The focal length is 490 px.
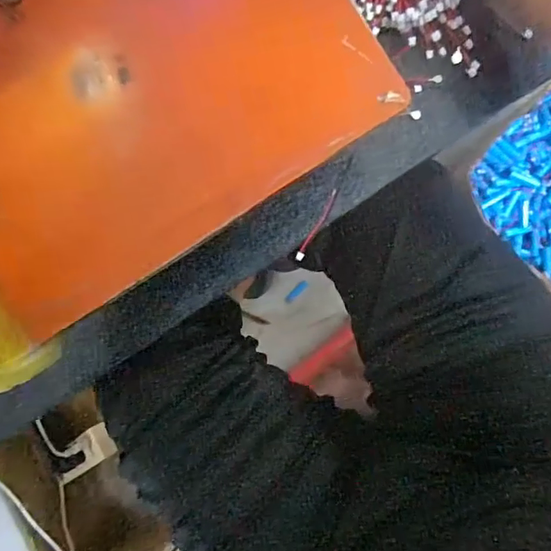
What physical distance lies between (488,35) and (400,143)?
0.302 ft

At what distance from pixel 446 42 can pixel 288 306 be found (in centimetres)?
82.2

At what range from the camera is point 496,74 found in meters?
0.34

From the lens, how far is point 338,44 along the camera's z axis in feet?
0.77

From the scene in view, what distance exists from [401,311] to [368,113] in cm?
28.2

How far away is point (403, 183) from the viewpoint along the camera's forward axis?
48.2 centimetres

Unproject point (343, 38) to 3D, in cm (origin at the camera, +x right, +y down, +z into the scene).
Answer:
(3.3, -11.3, 23.4)

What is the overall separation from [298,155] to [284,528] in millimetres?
322

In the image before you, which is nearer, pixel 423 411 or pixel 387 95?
pixel 387 95

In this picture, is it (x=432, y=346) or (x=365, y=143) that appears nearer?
(x=365, y=143)

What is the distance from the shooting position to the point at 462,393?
0.44 meters

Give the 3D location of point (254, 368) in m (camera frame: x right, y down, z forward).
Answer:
(-0.022, 0.097, 0.510)

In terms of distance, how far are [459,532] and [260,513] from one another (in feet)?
0.54

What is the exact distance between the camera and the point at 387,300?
0.48 m

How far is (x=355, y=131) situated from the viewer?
0.768ft

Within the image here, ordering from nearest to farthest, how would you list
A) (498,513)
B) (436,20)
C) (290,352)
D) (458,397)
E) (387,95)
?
(387,95)
(436,20)
(498,513)
(458,397)
(290,352)

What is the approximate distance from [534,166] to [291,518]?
68.4cm

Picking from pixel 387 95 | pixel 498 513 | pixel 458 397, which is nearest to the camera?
pixel 387 95

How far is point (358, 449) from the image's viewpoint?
45.6 centimetres

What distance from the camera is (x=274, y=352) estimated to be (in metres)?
1.00

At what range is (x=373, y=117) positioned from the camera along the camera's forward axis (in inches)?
9.16

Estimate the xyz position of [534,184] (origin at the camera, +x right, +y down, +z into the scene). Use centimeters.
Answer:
(42.2, -14.9, 80.1)

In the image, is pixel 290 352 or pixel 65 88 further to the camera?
pixel 290 352
